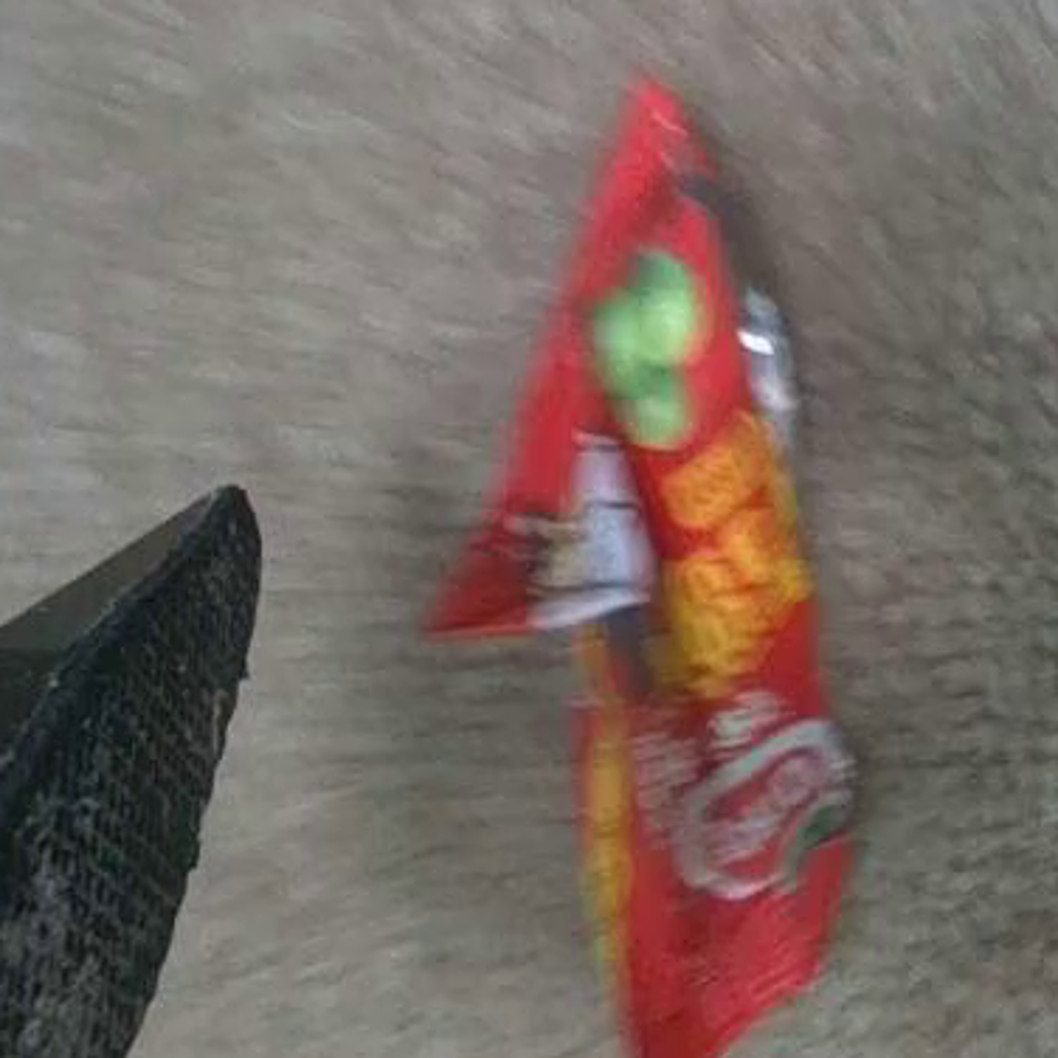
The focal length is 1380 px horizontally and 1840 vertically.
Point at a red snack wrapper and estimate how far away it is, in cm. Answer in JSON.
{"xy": [645, 527], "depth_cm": 14.9}
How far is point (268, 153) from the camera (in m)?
0.158
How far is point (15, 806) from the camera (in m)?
0.084
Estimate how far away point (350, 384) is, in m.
0.161
